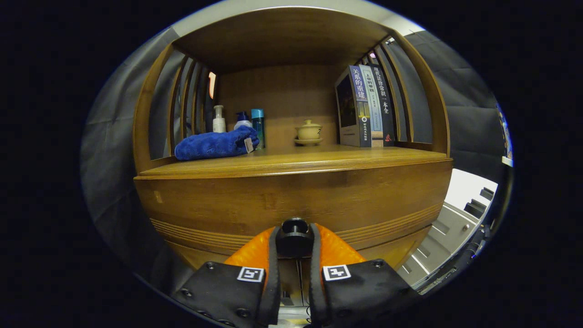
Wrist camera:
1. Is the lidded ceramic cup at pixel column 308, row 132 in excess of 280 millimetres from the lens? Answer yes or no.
Yes.
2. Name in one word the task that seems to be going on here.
Tidying
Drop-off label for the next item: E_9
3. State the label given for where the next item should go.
The next item should go to E_9.
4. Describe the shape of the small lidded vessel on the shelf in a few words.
Rounded bowl with a knobbed lid
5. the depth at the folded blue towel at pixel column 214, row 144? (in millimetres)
291
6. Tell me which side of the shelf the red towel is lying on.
The towel is on the left side of the shelf, but it is blue, not red.
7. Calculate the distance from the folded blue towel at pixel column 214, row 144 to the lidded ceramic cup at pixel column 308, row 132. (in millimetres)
283
